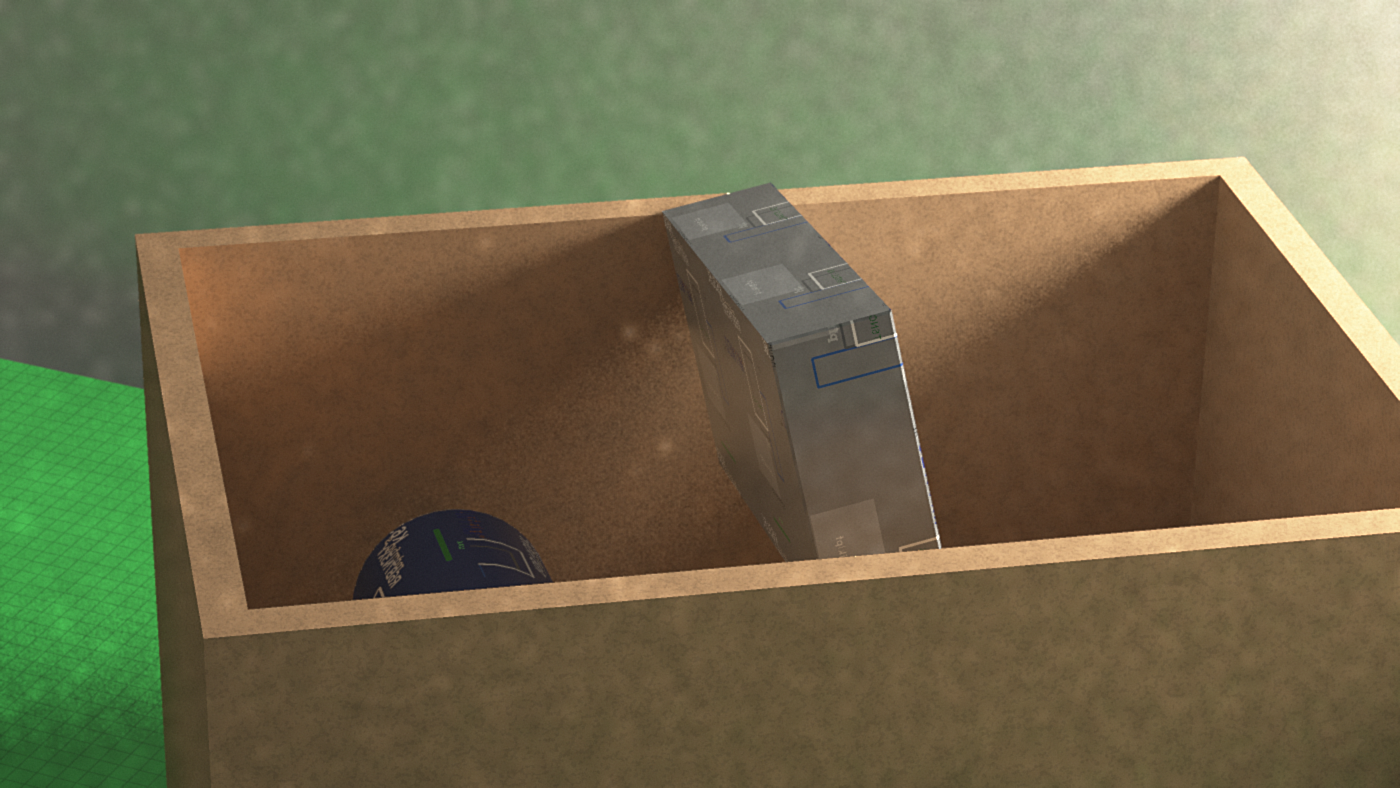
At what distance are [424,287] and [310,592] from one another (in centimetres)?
12.0

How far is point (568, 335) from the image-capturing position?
4.176 feet

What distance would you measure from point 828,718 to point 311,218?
0.632 m

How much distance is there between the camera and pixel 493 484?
1293 mm

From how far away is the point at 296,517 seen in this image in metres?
1.283

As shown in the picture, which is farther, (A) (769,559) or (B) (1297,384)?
(A) (769,559)

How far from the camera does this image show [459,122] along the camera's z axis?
5.211ft

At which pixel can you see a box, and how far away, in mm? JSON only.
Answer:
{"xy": [800, 380], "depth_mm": 1105}

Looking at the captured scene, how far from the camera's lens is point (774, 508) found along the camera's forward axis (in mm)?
1180

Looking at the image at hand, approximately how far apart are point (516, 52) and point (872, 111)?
156 millimetres

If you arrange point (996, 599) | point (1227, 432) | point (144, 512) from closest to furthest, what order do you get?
1. point (996, 599)
2. point (1227, 432)
3. point (144, 512)

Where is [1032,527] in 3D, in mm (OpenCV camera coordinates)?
(118, 47, 1345)

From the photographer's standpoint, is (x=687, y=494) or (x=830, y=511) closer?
(x=830, y=511)

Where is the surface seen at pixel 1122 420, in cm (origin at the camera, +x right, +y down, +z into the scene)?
(14.8, 0.9, 133.2)

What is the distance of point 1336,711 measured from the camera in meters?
1.099

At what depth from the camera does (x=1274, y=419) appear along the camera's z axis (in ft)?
4.134

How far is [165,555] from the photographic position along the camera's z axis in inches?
47.31

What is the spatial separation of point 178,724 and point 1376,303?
1.694ft
